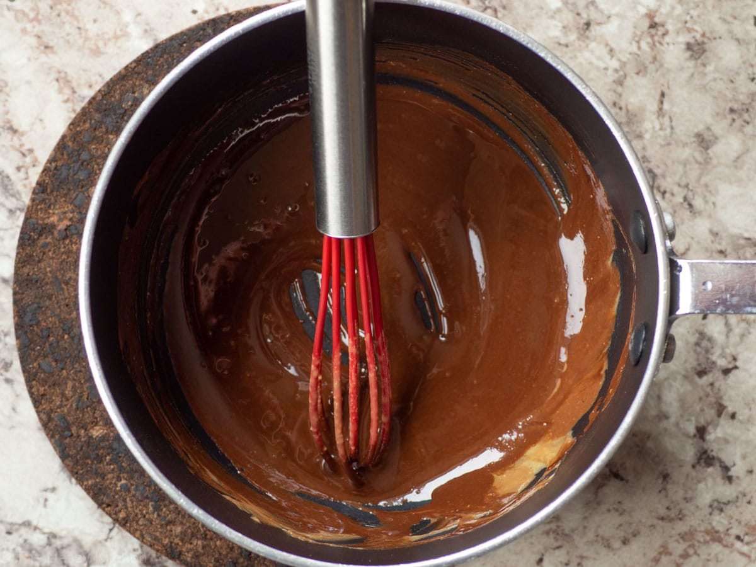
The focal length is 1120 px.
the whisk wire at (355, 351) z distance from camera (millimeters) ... 366
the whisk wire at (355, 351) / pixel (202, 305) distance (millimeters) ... 61
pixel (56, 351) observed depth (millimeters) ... 383
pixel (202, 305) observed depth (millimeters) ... 392
